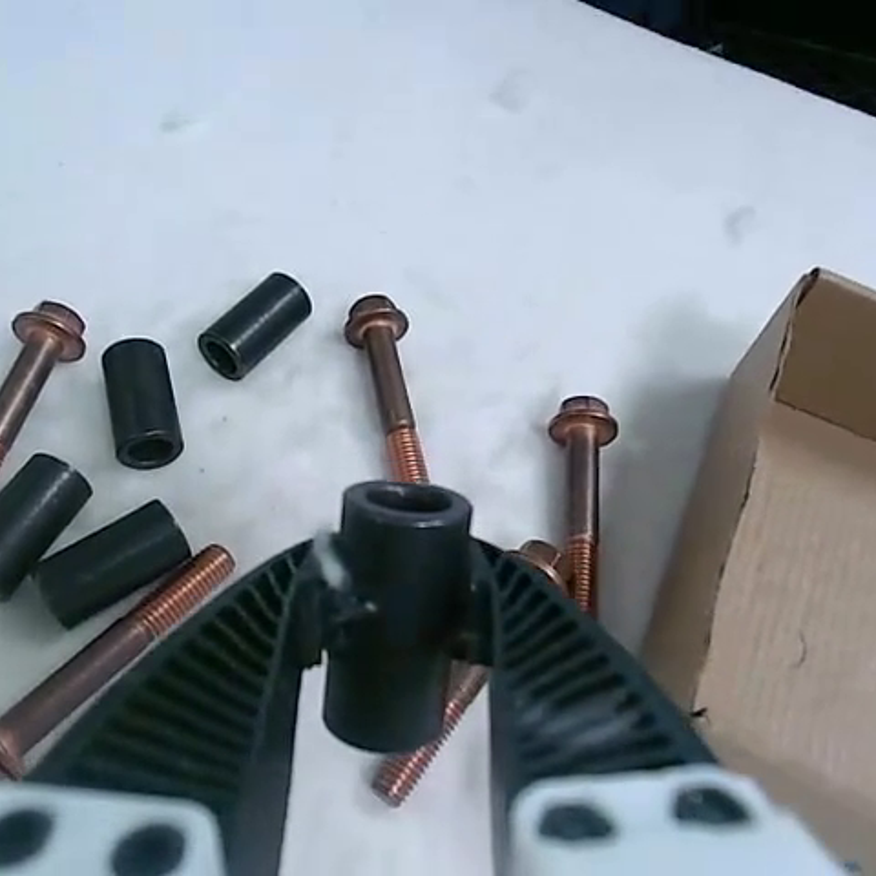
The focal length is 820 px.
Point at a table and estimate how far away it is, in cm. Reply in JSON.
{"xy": [382, 148], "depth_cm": 33.3}
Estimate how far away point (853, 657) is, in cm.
23.3
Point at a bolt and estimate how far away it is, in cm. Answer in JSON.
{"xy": [581, 502], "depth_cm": 24.0}
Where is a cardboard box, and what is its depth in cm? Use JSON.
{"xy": [855, 604], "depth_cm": 24.3}
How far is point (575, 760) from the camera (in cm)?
8.5
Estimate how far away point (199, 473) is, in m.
0.237
